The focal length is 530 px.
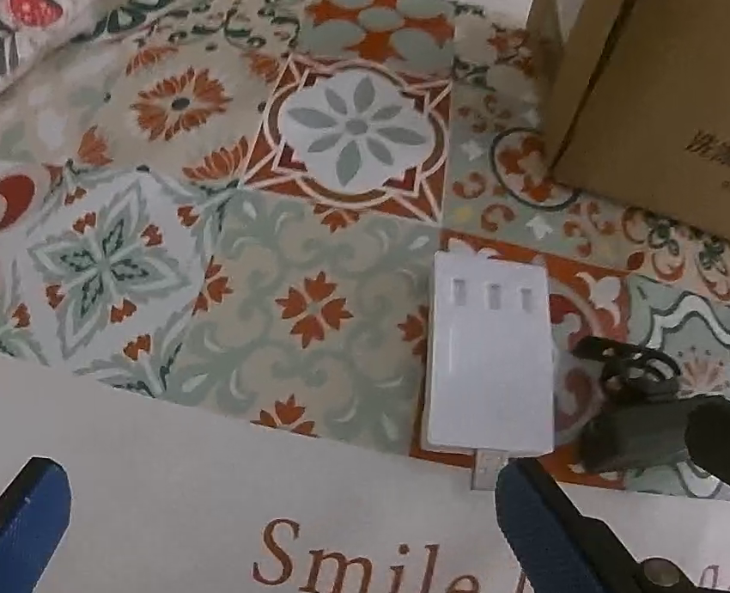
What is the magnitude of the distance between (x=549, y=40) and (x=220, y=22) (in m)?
0.195

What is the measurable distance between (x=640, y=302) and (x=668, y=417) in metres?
0.067

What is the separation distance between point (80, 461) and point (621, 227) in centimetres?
26.9

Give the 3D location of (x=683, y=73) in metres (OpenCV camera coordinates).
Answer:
(0.130, -0.087, 0.169)

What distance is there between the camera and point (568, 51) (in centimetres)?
21.8

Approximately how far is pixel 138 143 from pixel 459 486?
8.47 inches

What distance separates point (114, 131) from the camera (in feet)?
0.795

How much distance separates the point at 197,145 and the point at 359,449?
15.8cm

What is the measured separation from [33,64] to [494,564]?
0.358m

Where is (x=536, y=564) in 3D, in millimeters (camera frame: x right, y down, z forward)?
(36, 53, 93)

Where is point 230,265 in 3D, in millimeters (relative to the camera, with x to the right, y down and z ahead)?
(-56, -13, 214)

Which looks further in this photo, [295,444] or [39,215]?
[39,215]

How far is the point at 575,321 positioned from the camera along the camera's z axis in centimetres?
21.9

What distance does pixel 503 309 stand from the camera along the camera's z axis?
200mm

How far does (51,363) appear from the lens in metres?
0.187

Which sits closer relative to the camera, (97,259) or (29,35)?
(97,259)

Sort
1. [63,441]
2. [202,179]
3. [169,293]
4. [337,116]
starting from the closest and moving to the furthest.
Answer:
[63,441] → [169,293] → [202,179] → [337,116]

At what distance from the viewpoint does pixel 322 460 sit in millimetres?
184

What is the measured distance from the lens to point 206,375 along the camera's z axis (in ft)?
0.634

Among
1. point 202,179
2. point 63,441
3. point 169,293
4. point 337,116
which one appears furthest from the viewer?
point 337,116

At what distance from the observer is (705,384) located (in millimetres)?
213

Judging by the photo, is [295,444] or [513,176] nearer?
[295,444]

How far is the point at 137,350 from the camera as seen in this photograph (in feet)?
0.638
